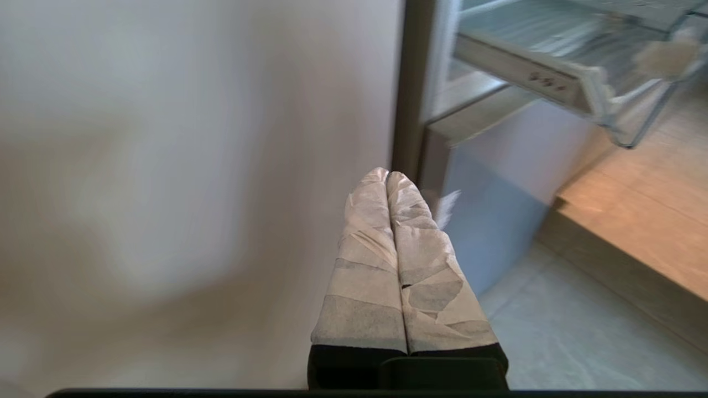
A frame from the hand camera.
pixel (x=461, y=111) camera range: 54.8 cm
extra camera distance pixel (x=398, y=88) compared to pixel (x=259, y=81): 16.8 cm
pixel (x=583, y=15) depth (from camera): 70.9 cm
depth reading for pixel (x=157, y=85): 28.6 cm
